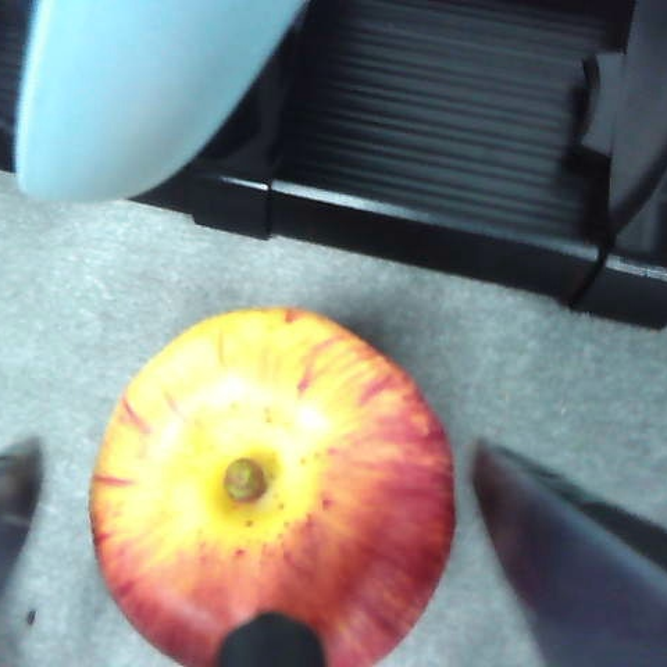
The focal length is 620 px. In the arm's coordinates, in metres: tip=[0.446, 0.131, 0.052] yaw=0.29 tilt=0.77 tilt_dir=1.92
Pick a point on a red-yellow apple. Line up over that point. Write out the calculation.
Red-yellow apple: at (271, 478)
Going straight down, the gripper lands at: (260, 452)
Offset right in the picture ≈ 0.003 m
Offset up in the picture ≈ -0.010 m
Picture right, in the arm's axes = (cos(yaw), sin(yaw)) = (cos(0.29), sin(0.29)) = (0.958, 0.286)
Picture up, in the arm's axes = (-sin(yaw), cos(yaw)) = (-0.286, 0.958)
Move = offset right · picture right + offset up · picture up = 0.003 · (0.958, 0.286) + (-0.010) · (-0.286, 0.958) = (0.006, -0.009) m
Target = tip + move = (0.446, 0.131) + (0.006, -0.009) = (0.452, 0.122) m
Length of the move = √(0.006² + (-0.009)²) = 0.011 m
Already lined up (within 0.02 m)? 0.011 < 0.02, so yes
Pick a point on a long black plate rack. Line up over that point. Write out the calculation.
Long black plate rack: at (431, 153)
Going straight down, the gripper lands at: (260, 452)
Offset right in the picture ≈ 0.049 m
Offset up in the picture ≈ 0.094 m
Picture right, in the arm's axes = (cos(yaw), sin(yaw)) = (cos(0.29), sin(0.29)) = (0.958, 0.286)
Picture up, in the arm's axes = (-sin(yaw), cos(yaw)) = (-0.286, 0.958)
Move = offset right · picture right + offset up · picture up = 0.049 · (0.958, 0.286) + 0.094 · (-0.286, 0.958) = (0.020, 0.104) m
Target = tip + move = (0.446, 0.131) + (0.020, 0.104) = (0.466, 0.235) m
Length of the move = √(0.020² + 0.104²) = 0.106 m
Already lined up (within 0.02 m)? 0.106 ≥ 0.02, so no
